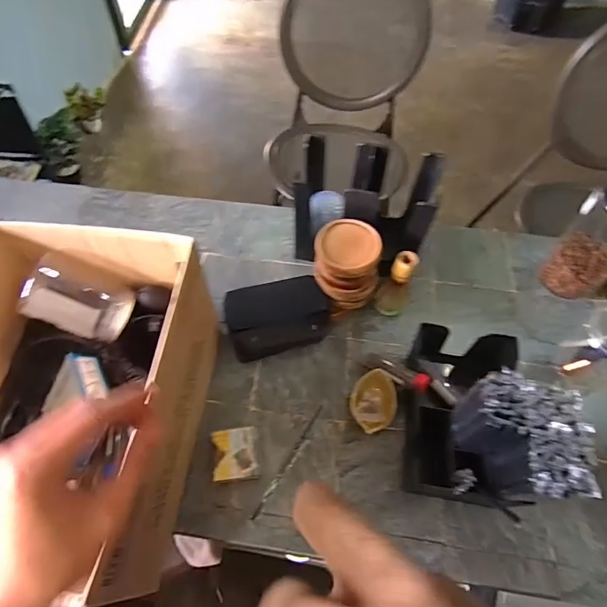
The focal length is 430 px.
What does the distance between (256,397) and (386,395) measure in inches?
8.27

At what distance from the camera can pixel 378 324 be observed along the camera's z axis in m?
0.80

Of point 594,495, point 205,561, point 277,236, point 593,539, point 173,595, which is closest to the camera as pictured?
point 594,495

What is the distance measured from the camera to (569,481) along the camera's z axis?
445 mm

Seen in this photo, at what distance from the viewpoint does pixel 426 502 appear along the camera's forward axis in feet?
2.06

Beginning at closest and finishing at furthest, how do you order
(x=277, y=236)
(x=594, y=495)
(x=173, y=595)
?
(x=594, y=495) < (x=277, y=236) < (x=173, y=595)

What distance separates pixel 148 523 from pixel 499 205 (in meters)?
1.50

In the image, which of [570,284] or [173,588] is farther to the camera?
[173,588]

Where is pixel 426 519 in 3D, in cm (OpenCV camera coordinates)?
(17.6, 31.1, 61.7)

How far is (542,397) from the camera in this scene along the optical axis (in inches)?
19.04

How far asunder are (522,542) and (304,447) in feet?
1.07

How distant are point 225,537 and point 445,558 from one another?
0.30 meters

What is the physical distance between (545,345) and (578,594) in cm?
36.0

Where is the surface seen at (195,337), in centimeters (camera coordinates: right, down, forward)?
(-15.2, 4.7, 59.0)

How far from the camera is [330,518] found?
0.32 meters

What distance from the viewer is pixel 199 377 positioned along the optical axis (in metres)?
0.63

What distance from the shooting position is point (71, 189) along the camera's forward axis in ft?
3.72

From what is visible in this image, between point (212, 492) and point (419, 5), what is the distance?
133.9cm

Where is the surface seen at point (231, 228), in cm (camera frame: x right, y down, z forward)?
(-15.4, -15.8, 90.3)

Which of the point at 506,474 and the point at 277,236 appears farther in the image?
the point at 277,236

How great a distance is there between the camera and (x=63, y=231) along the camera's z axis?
560mm

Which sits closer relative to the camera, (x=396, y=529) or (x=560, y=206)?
(x=396, y=529)

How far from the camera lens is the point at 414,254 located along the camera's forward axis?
691mm
